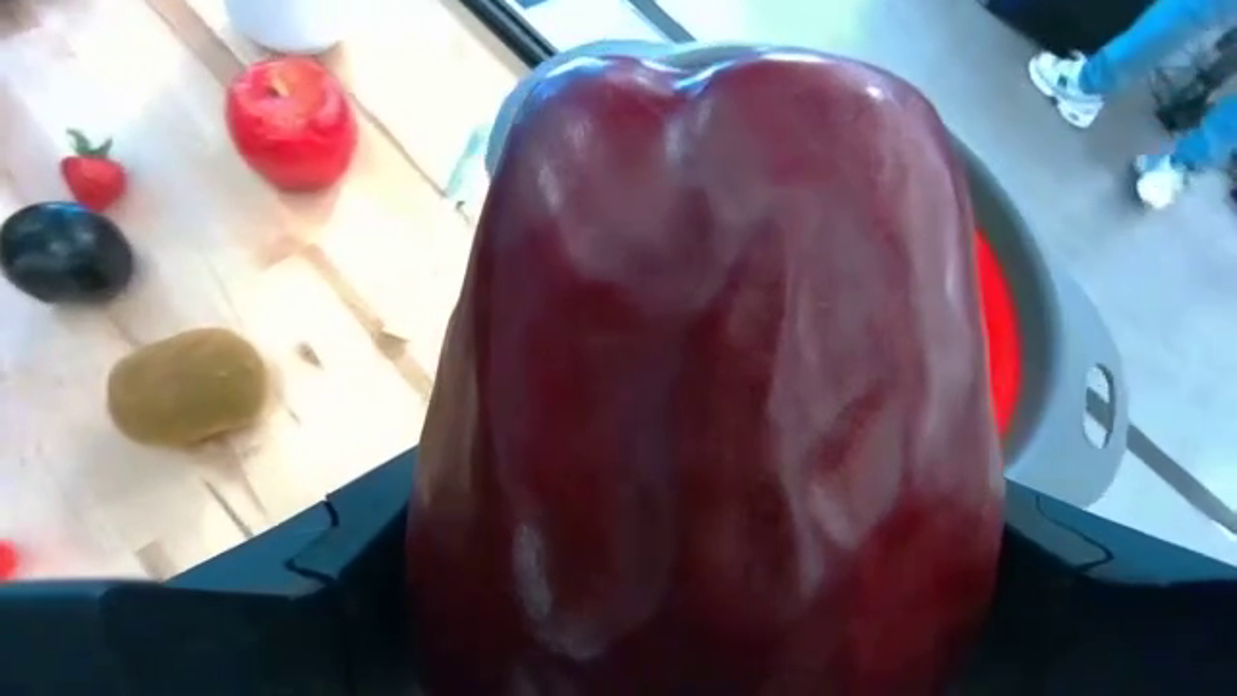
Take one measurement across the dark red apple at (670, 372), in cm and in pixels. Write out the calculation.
Actual size ≈ 5.9 cm
Edges: (437, 372), (986, 372)
Apparent size = 986 - 437 = 549 px
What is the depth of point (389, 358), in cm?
39.6
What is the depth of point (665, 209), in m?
0.063
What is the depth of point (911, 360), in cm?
6.3
